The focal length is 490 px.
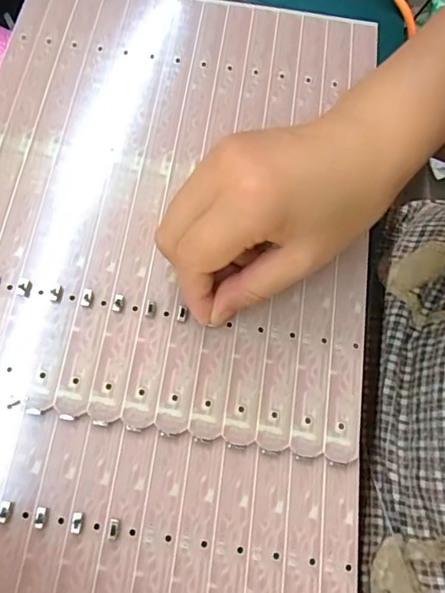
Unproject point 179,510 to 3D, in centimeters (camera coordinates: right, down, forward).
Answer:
(-2.1, 10.3, 24.5)

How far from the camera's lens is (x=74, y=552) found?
234 millimetres

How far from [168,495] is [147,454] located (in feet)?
0.070

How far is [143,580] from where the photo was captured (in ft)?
0.769

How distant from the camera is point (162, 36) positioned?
1.034 feet

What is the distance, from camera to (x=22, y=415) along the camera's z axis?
0.810 ft

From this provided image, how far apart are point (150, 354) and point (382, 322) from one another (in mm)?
212

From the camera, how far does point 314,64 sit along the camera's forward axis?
0.319 m

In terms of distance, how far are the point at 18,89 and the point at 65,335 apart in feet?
0.530

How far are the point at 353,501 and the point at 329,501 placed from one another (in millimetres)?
12

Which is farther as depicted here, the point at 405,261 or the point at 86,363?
the point at 405,261

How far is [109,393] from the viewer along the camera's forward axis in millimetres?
253

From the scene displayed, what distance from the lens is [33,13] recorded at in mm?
312

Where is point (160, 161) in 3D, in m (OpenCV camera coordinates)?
(-0.037, -0.081, 0.290)

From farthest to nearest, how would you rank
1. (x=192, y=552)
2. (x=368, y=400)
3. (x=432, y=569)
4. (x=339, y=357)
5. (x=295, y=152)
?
1. (x=368, y=400)
2. (x=432, y=569)
3. (x=339, y=357)
4. (x=192, y=552)
5. (x=295, y=152)

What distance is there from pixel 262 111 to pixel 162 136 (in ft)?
0.217

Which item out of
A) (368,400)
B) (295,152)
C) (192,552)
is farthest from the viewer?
(368,400)

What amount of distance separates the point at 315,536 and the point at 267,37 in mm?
299

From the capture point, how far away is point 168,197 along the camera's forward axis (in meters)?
0.285

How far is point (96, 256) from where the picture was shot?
27.0cm

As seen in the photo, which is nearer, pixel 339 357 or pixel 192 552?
pixel 192 552

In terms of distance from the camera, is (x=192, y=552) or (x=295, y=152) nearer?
(x=295, y=152)

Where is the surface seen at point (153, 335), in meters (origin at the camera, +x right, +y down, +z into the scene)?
(-0.037, 0.020, 0.262)
